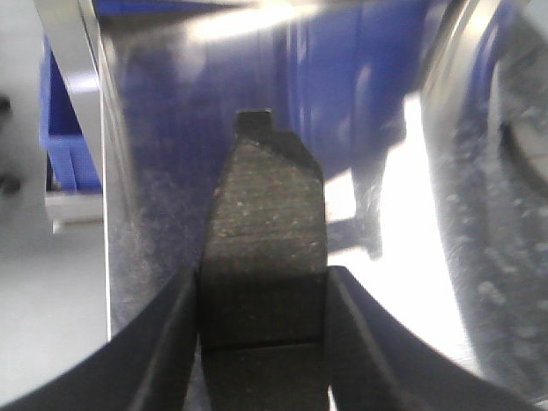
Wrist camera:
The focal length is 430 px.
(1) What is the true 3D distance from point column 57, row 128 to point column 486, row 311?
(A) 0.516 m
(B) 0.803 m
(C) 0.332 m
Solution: B
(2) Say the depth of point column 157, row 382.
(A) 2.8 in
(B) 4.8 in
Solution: A
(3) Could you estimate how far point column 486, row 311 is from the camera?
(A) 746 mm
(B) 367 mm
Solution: B
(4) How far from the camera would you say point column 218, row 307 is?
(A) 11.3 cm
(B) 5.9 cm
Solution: A
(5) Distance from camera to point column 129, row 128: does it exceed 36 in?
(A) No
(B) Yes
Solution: A
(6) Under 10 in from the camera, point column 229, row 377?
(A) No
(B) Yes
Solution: B
